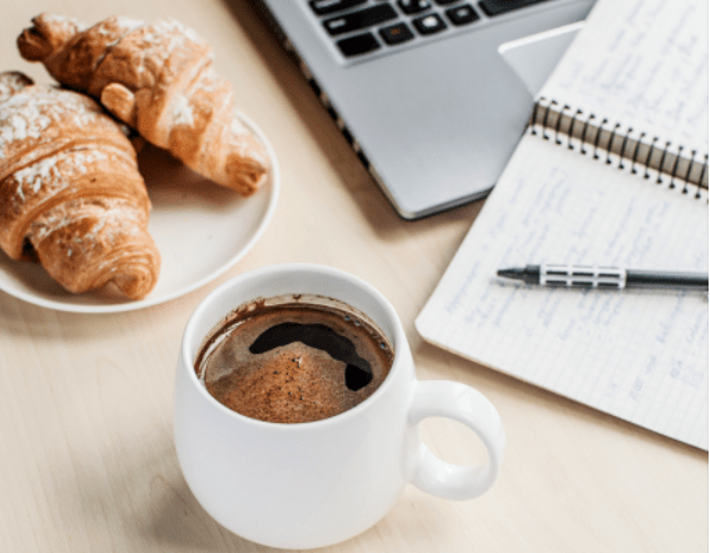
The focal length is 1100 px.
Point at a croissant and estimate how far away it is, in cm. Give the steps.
Position in the image: (154, 89)
Edge pixels: (38, 17), (267, 166)
Size in the image = √((267 − 38)² + (166 − 17)²) = 273 px
Actual size ≈ 12.2 cm
Distance from the camera = focal length × actual size / size in the image = 1100 × 12.2 / 273 = 49.2 cm
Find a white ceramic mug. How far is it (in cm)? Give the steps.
Position in the image: (330, 450)
Edge pixels: (175, 416), (501, 452)
Size in the image = √((501 − 175)² + (452 − 416)²) = 328 px
Actual size ≈ 10.9 cm
Distance from the camera = focal length × actual size / size in the image = 1100 × 10.9 / 328 = 36.6 cm
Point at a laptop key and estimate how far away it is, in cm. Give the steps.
Position in the image: (359, 20)
Edge pixels: (325, 28), (395, 11)
Size in the image = √((395 − 325)² + (28 − 11)²) = 72 px
Actual size ≈ 3.7 cm
Distance from the camera = focal length × actual size / size in the image = 1100 × 3.7 / 72 = 56.5 cm
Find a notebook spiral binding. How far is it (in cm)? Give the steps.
Position in the image: (620, 147)
Edge pixels: (533, 112), (707, 180)
Size in the image = √((707 − 533)² + (180 − 112)²) = 187 px
Actual size ≈ 8.9 cm
Distance from the camera = focal length × actual size / size in the image = 1100 × 8.9 / 187 = 52.4 cm
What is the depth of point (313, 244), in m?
0.499
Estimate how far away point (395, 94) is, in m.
0.545
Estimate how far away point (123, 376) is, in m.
0.447
